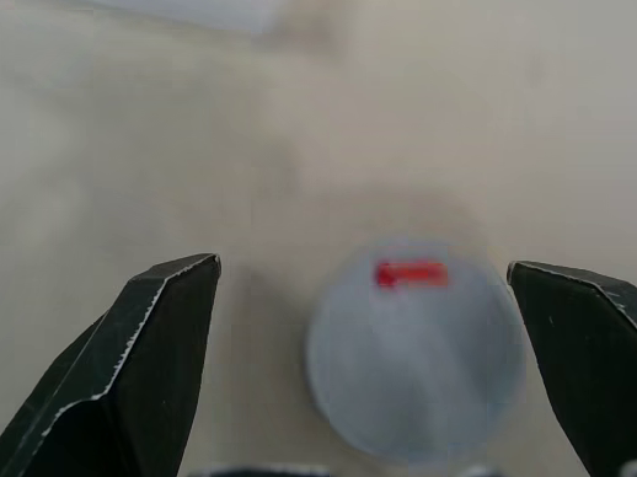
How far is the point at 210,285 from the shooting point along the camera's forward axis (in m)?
0.09

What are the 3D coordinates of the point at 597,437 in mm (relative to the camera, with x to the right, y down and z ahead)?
(42, 30, 74)

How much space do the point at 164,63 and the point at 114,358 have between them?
9.6cm

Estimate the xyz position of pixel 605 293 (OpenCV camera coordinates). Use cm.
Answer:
(4.3, 0.8, 7.2)

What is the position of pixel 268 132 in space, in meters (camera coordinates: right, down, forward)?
(-0.013, -0.028, 0.128)

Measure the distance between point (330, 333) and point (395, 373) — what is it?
1.6cm

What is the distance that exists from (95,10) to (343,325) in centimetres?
11.2

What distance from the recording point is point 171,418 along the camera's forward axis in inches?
2.85

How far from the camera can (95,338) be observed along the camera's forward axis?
0.213 feet

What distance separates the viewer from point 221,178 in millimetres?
123

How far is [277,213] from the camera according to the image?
4.74 inches

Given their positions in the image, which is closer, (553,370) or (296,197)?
(553,370)

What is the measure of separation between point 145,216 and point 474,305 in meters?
0.08

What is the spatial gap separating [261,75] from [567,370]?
0.10 m

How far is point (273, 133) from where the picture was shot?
0.418 ft

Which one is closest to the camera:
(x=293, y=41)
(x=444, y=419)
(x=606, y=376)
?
(x=606, y=376)

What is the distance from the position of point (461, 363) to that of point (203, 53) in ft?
0.34

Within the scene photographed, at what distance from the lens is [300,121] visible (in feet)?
0.42

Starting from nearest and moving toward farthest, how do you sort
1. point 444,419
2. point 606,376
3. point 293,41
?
point 606,376 < point 444,419 < point 293,41

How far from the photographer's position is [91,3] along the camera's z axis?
13.6cm

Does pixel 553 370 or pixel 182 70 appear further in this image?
pixel 182 70

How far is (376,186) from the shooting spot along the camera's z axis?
123 millimetres
